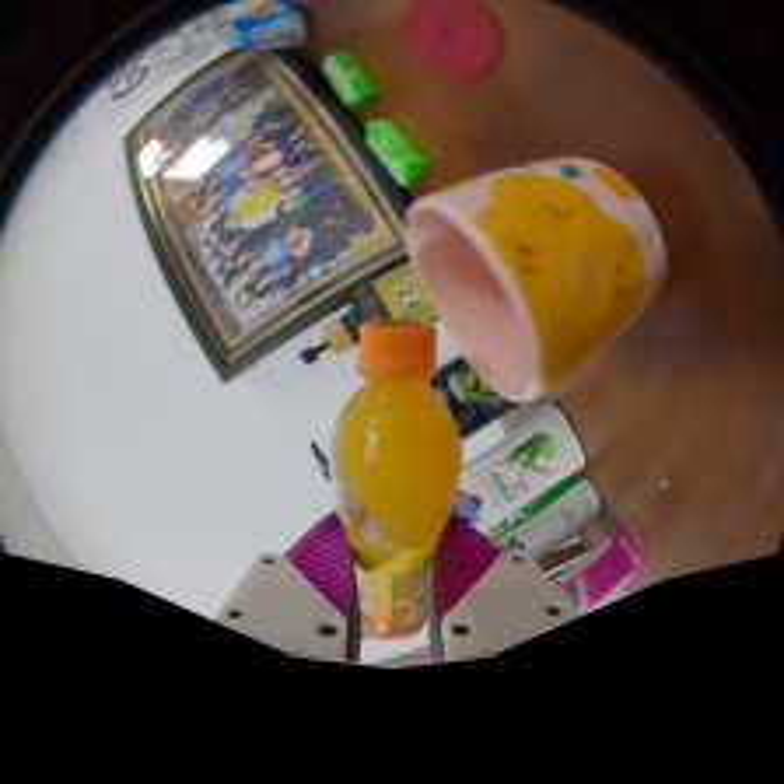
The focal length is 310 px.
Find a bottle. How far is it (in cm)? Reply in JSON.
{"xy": [393, 474], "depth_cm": 8.8}
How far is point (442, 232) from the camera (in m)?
0.13
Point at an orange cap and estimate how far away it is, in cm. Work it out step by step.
Location: (400, 348)
Opposite edges: (397, 323), (397, 376)
Size in pixels = 376 - 323 = 53 px
Actual size ~ 1.5 cm
Depth = focal length * actual size / size in pixels = 310 * 1.5 / 53 = 8.8 cm
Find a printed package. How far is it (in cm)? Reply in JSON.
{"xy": [533, 463], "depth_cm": 27.3}
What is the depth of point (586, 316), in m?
0.08
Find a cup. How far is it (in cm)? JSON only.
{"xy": [544, 274], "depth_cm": 7.5}
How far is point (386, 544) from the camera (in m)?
0.10
